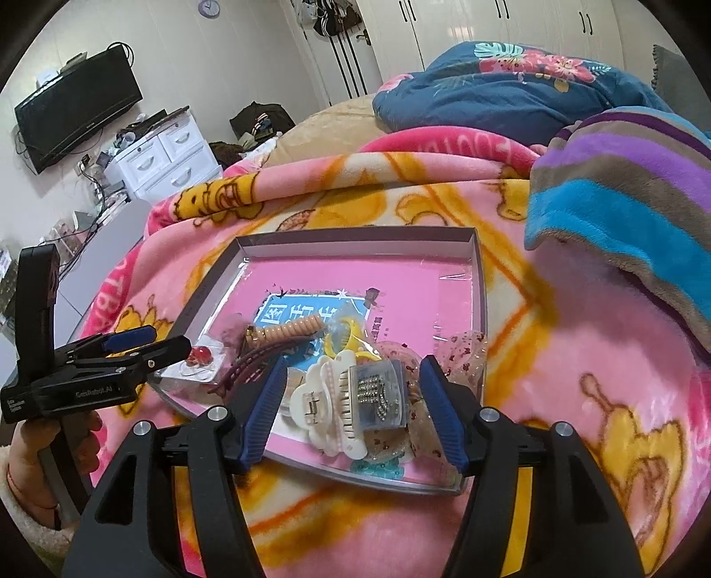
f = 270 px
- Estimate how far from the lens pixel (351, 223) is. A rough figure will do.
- about 36cm
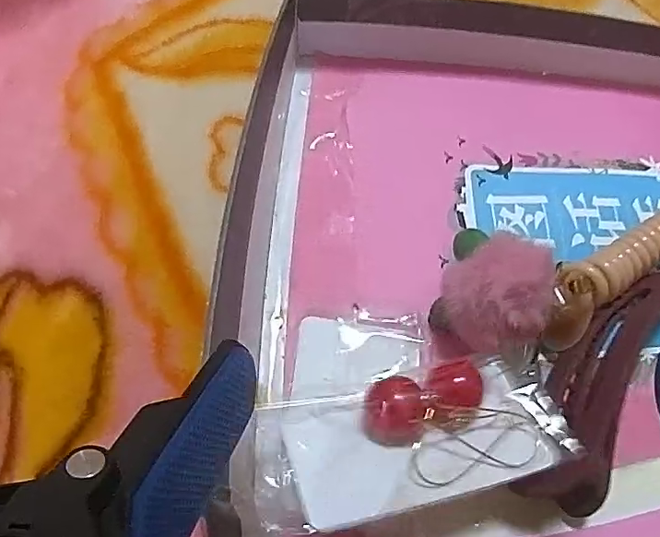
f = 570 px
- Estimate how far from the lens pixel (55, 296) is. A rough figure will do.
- about 20cm
